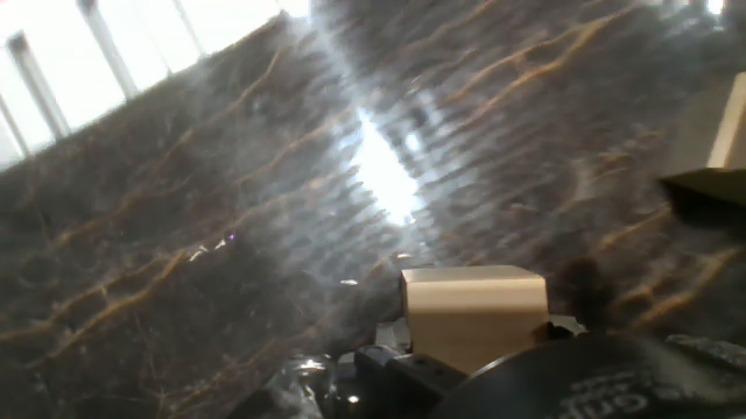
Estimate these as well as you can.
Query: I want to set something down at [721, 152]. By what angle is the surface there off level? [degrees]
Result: Around 67°.
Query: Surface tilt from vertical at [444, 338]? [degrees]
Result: Around 88°.
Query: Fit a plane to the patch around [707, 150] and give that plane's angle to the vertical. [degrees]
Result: Around 1°.
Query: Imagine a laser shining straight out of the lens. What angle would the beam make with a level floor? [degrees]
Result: Around 88°.
